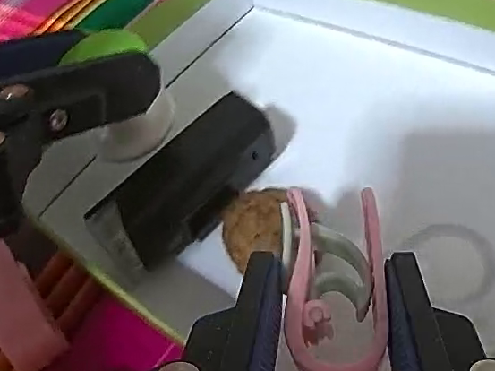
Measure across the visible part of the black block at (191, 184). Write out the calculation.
Real size ≈ 6.6 cm
Endpoints: (109, 257), (268, 118)
Size in pixels = √((268 - 109)² + (257 - 118)²) = 211 px
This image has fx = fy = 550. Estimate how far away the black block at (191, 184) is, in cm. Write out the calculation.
Depth = focal length × real size / size in pixels = 550 × 6.6 / 211 = 17.2 cm
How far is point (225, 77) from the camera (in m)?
0.229
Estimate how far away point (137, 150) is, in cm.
20.3
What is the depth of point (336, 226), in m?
0.172
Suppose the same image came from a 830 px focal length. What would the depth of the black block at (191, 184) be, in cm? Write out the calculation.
Depth = focal length × real size / size in pixels = 830 × 6.6 / 211 = 26.0 cm
